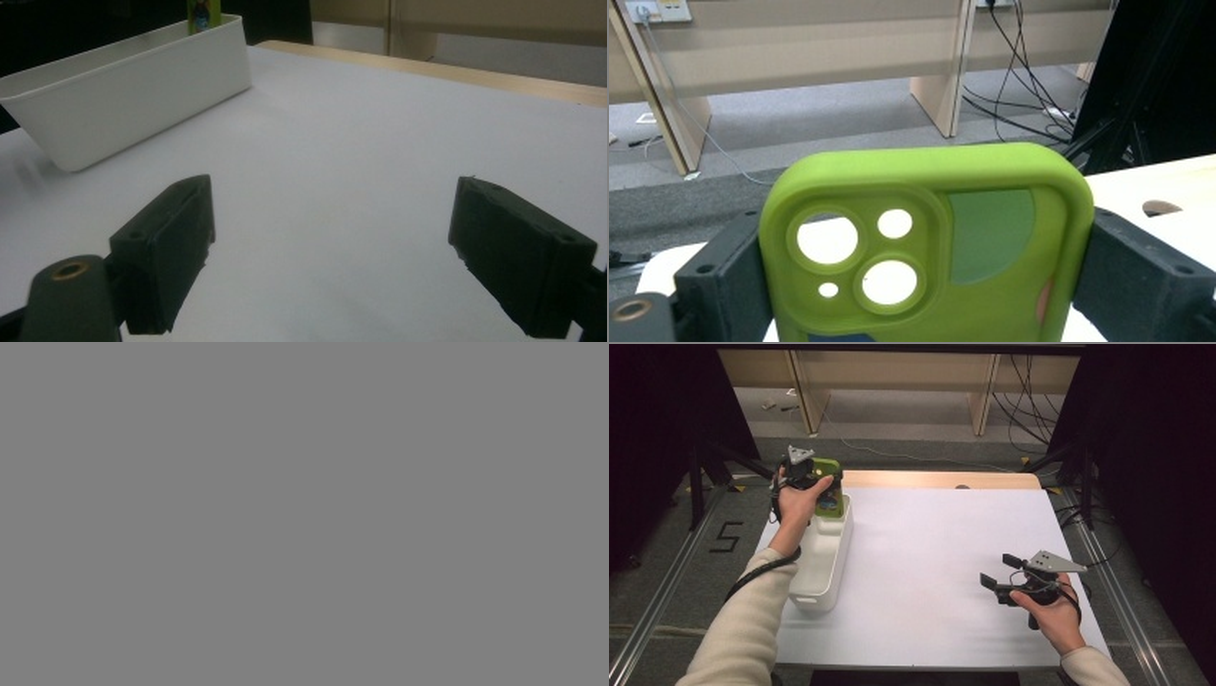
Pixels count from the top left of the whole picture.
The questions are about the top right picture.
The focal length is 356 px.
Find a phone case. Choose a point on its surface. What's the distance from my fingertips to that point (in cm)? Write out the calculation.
Where the fingertips would meet: pixel (922, 220), depth ≈ 11.4 cm
Phone case: pixel (926, 277), depth ≈ 7.8 cm
Forward = object depth - fingertip depth = 7.8 - 11.4 = -3.6 cm
Right of the fingertips ≈ -0.2 cm
Down from the fingertips ≈ 1.0 cm
Total distance = √(forward² + right² + down²) = √((-3.6)² + (-0.2)² + 1.0²) = 3.7 cm
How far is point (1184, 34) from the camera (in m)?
1.08
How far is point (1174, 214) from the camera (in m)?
0.37
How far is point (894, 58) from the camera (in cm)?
150.5
